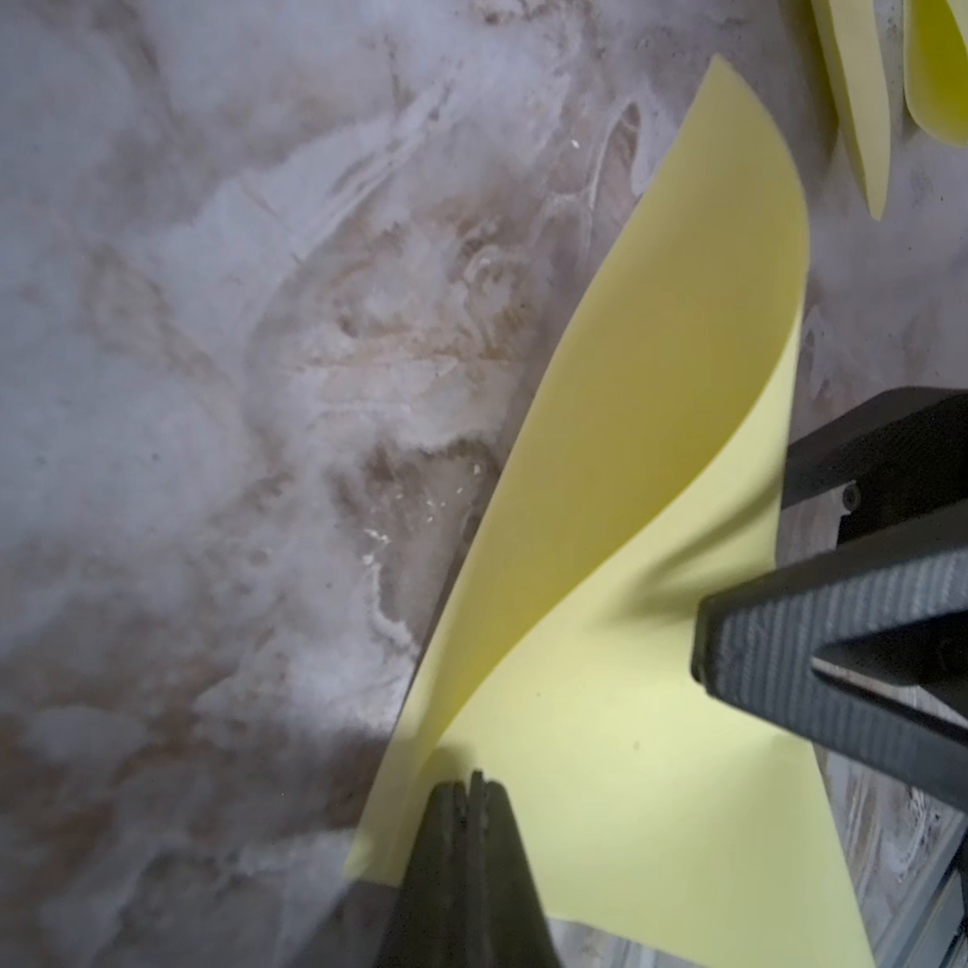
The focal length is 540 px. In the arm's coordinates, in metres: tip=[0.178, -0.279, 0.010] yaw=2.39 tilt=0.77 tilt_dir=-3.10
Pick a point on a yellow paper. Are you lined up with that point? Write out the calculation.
Yellow paper: at (932, 102)
Where the gripper would land, going straight down: (457, 793)
Error right in the image ≈ 0.231 m
Error up in the image ≈ 0.212 m
Image right, in the arm's axes = (cos(yaw), sin(yaw)) = (cos(2.39), sin(2.39)) = (-0.731, 0.683)
Image up, in the arm's axes = (-sin(yaw), cos(yaw)) = (-0.683, -0.731)
Move = error right · image right + error up · image up = 0.231 · (-0.731, 0.683) + 0.212 · (-0.683, -0.731) = (-0.314, 0.003) m
Goal = tip + move = (0.178, -0.279) + (-0.314, 0.003) = (-0.136, -0.276) m
Length of the move = √((-0.314)² + 0.003²) = 0.314 m
Lined up (within 0.02 m)? 0.314 ≥ 0.02, so no
